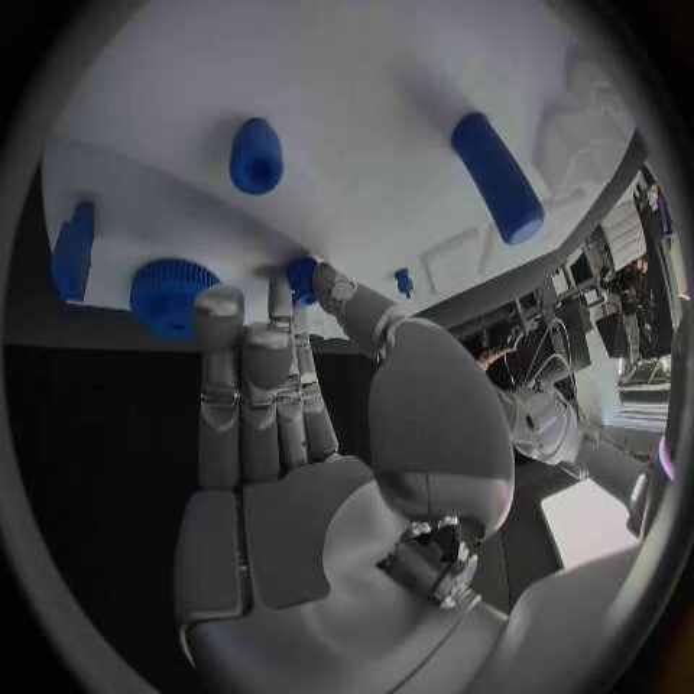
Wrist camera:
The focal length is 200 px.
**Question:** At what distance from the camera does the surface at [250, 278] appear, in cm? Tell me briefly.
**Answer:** The surface at [250, 278] sits 12 cm from the camera.

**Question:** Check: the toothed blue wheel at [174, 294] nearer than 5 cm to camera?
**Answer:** No.

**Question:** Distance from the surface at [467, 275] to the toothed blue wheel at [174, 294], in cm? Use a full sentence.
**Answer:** The distance separating the toothed blue wheel at [174, 294] and the surface at [467, 275] is roughly 28 cm.

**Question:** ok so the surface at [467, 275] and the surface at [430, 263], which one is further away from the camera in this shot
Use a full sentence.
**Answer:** From the camera's viewpoint, the farther of the surface at [467, 275] and the surface at [430, 263] is the surface at [467, 275].

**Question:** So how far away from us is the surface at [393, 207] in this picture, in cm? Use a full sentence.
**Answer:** The distance from the camera to the surface at [393, 207] is 9 cm.

